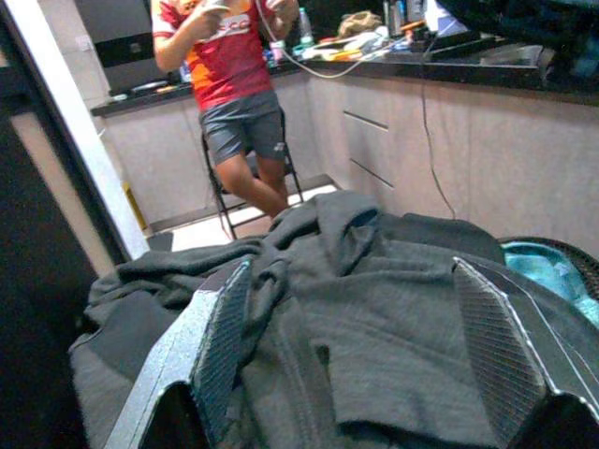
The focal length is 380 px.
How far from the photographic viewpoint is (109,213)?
38.10 inches

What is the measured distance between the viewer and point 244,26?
53.36 inches

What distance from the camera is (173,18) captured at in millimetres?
1296

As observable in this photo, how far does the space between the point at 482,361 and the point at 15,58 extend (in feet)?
3.402

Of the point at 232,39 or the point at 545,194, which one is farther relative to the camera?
the point at 232,39

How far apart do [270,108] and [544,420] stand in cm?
146.3

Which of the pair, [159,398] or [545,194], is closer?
[159,398]

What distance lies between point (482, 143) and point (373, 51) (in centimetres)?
66.2

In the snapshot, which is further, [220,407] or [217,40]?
[217,40]

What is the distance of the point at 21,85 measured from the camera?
805 millimetres

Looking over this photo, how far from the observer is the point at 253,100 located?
1413 millimetres

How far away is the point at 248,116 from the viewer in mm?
1414

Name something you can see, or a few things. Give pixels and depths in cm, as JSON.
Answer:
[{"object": "seated person", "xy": [234, 85], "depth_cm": 138.5}]

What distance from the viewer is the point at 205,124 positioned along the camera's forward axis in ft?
4.695

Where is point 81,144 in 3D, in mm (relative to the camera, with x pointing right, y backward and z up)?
(-559, -955, 199)

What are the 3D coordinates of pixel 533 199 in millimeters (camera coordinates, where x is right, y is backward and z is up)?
(499, -836, 52)

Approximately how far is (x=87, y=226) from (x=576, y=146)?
104.3cm

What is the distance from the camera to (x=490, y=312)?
8.9 cm
